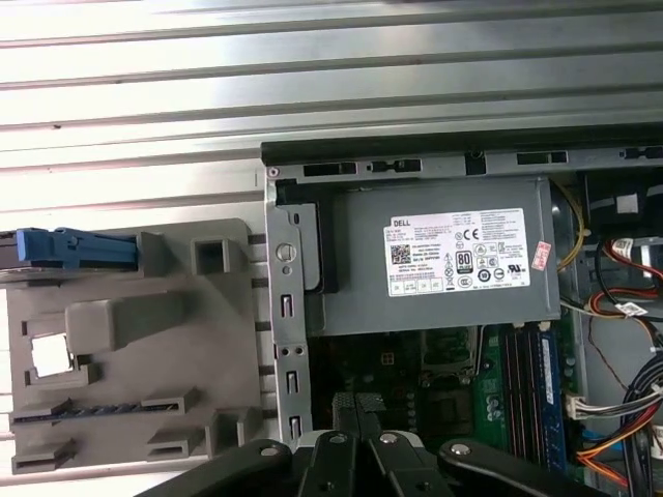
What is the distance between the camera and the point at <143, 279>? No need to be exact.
37 centimeters.
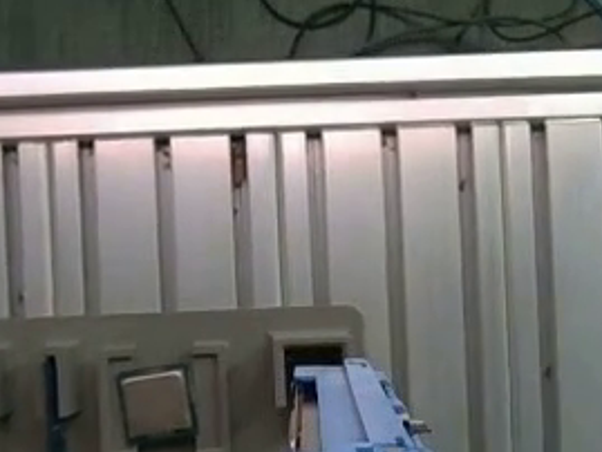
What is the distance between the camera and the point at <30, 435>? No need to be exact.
45 centimeters.
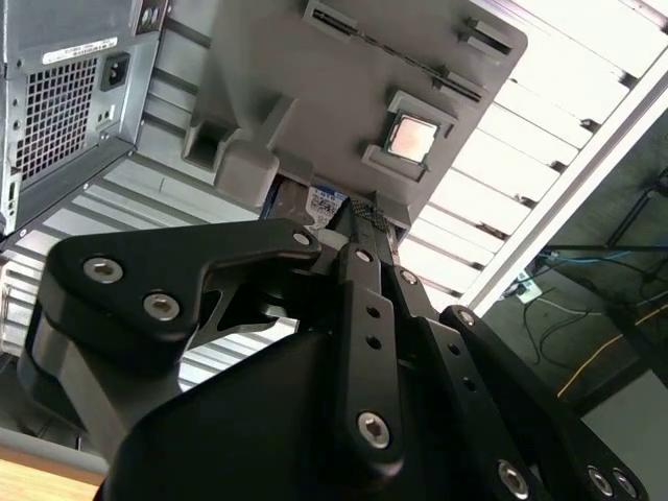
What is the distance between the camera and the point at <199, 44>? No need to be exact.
32 centimeters.
